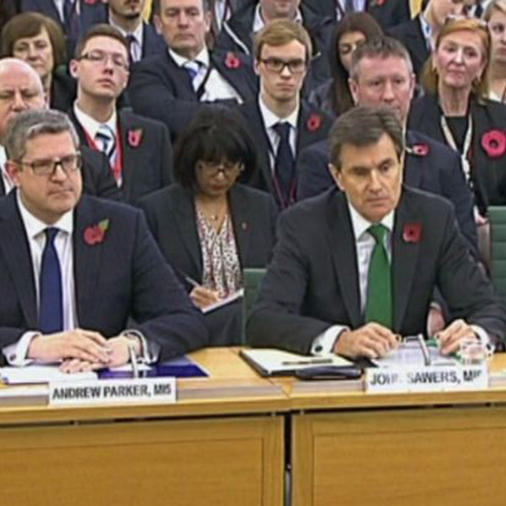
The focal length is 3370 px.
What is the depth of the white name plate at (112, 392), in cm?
751.4
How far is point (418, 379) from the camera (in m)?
7.78
